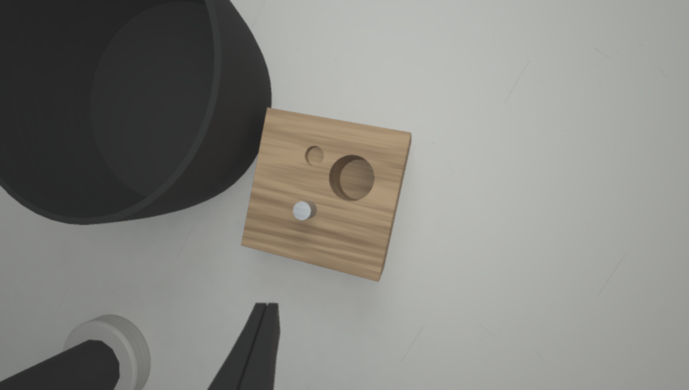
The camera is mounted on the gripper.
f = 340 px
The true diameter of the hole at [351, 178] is 3 centimeters.
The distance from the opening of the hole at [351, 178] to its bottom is 4 centimeters.
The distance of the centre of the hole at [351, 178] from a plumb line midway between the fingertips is 4 centimeters.
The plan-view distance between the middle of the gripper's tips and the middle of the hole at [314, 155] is 7 centimeters.
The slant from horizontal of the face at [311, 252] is 0°.
